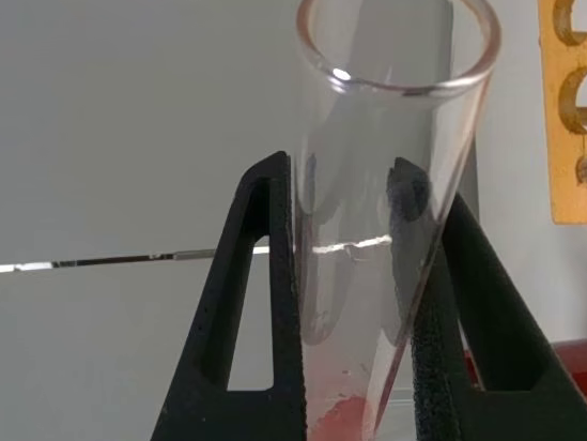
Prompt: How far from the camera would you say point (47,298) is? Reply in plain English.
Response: In this image, the depth of point (47,298) is roughly 38.5 cm.

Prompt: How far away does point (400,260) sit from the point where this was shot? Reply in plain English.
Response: The estimated depth of point (400,260) from the camera is 9.8 cm.

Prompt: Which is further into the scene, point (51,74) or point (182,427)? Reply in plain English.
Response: Of the two, point (51,74) and point (182,427), the farther is point (51,74).

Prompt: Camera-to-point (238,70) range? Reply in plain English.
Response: From where the picture was taken, point (238,70) is about 41.4 cm away.

